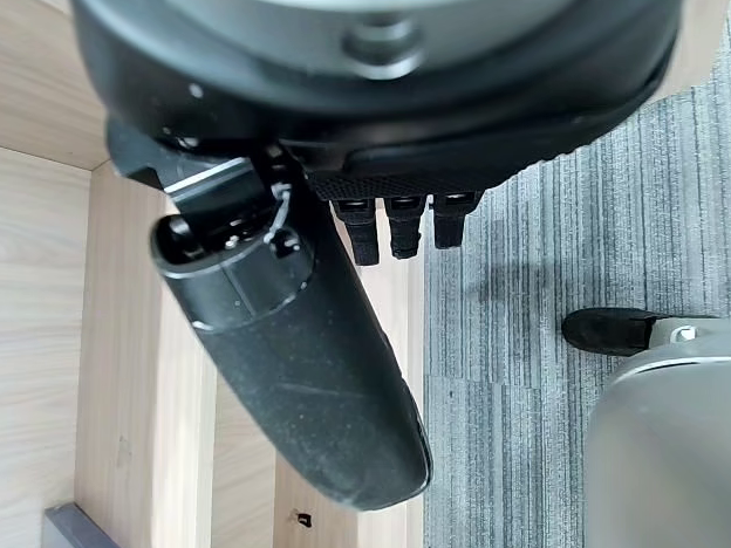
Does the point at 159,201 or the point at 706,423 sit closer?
the point at 706,423

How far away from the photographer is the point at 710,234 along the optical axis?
1.590 ft

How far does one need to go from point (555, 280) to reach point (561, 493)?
33.7cm

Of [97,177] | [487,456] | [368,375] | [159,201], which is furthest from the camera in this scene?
[487,456]

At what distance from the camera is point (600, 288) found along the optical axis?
1.791 ft

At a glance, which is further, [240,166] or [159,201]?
[159,201]

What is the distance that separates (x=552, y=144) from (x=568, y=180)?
0.615 metres

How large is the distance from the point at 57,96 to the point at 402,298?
53.7cm

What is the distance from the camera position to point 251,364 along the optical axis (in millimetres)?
70

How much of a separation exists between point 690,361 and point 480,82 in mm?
190

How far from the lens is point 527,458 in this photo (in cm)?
58.5

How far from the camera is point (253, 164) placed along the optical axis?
0.061 meters

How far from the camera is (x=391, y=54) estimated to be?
4.5cm

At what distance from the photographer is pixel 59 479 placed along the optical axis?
49.9cm

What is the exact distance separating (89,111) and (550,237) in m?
0.638

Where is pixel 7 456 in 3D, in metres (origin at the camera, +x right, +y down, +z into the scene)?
(-0.478, 0.244, 0.458)

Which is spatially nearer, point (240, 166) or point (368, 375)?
point (240, 166)

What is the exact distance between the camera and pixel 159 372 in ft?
1.276

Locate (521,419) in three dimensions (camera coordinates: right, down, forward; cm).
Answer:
(26.3, 24.5, 59.4)

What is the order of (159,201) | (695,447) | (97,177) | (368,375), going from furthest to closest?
(97,177) → (159,201) → (695,447) → (368,375)

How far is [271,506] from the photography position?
753mm

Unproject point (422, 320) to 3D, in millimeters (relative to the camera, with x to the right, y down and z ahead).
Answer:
(112, 91, 695)

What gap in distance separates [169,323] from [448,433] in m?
0.525
